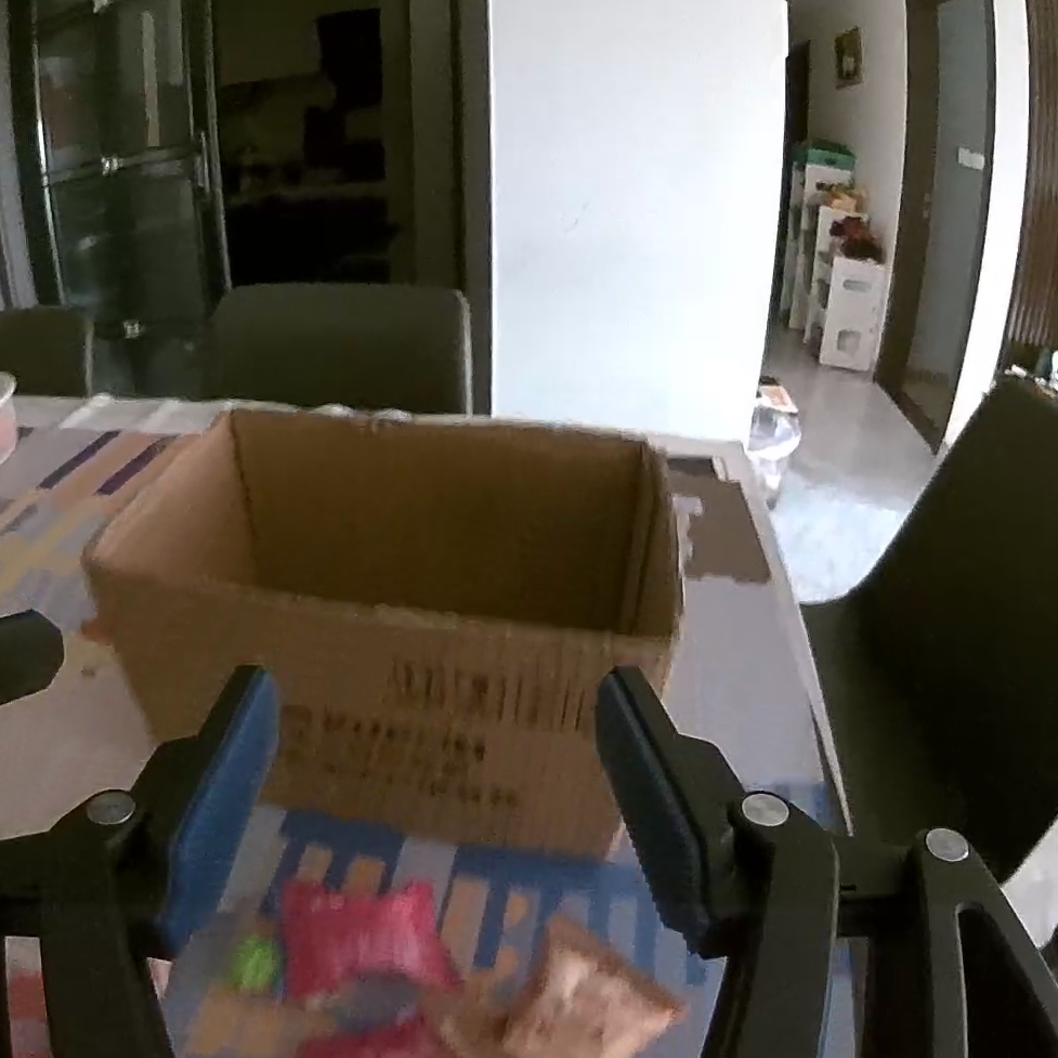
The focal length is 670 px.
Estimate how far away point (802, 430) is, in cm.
241.5
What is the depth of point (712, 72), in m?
1.035
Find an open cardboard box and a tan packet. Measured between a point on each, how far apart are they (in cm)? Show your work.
Open cardboard box: pixel (428, 684), depth ≈ 22.4 cm
Tan packet: pixel (585, 1020), depth ≈ 17.7 cm
Offset across the image ≈ 13.1 cm
Depth offset = 22.4 - 17.7 = 4.7 cm
Straight-line distance = √(offset across the image² + depth offset²) = √(13.1² + 4.7²) = 13.9 cm
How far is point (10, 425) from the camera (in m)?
0.683
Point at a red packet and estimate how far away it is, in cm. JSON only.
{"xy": [366, 939], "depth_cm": 22.1}
